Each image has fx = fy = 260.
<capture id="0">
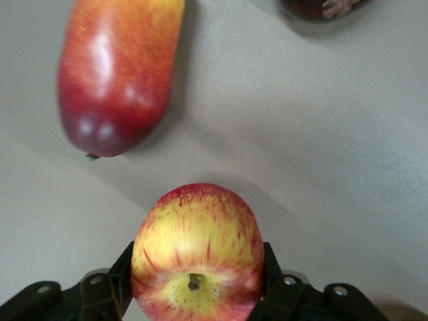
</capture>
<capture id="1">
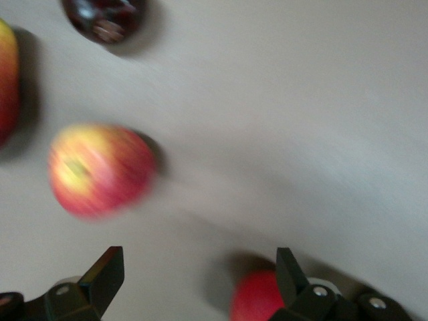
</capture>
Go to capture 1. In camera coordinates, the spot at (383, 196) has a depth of 256 millimetres.
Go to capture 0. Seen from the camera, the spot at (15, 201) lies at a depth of 237 millimetres.
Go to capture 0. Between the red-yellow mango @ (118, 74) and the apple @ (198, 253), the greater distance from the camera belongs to the red-yellow mango.
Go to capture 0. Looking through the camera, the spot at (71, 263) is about 249 millimetres away.
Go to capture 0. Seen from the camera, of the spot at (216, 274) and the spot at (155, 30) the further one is the spot at (155, 30).
